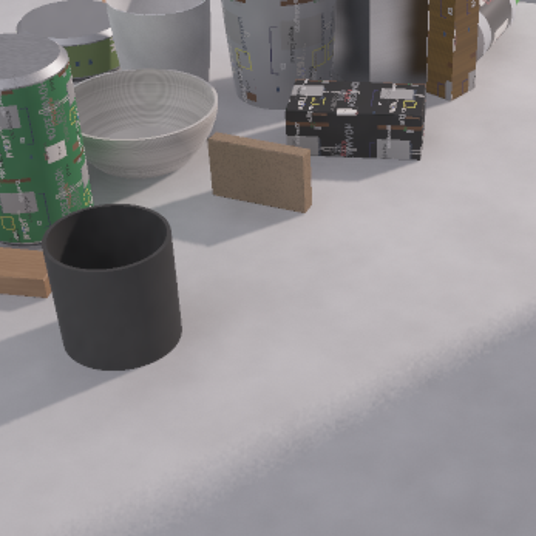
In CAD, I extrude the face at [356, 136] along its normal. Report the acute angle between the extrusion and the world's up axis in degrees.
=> 90
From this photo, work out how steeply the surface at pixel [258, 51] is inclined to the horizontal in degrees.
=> 86
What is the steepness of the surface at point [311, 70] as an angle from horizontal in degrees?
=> 85
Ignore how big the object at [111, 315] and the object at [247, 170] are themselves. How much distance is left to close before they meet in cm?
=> 12.1
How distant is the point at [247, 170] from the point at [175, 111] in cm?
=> 12.3
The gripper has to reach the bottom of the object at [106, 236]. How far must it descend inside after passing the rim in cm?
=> 6.1
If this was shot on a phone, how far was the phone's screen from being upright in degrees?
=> 34
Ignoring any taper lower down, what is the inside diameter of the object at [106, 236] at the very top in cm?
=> 6.3
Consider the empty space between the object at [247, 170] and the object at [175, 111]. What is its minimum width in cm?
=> 2.0
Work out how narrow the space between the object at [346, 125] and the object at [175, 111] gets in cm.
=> 4.6
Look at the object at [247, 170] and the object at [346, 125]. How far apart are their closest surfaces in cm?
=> 5.6
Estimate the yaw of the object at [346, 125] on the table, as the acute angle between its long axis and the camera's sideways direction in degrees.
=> 9
